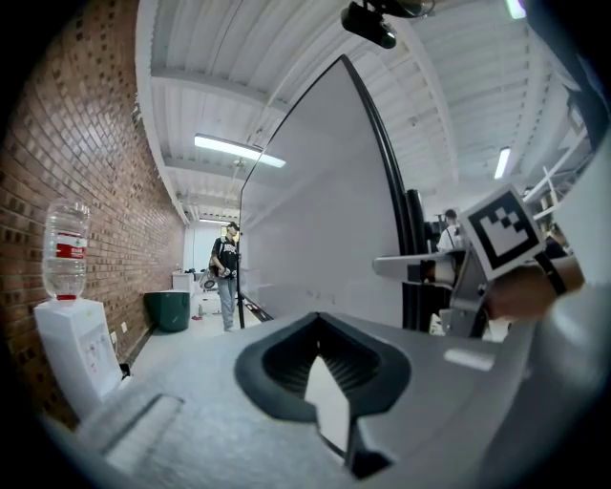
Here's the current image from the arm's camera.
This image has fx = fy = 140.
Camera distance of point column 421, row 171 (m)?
2.235

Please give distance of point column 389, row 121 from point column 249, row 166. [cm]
220.5

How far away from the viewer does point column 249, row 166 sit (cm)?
221.3

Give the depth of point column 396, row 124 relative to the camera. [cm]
135.0

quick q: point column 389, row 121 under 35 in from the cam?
no

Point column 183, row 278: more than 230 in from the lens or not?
no

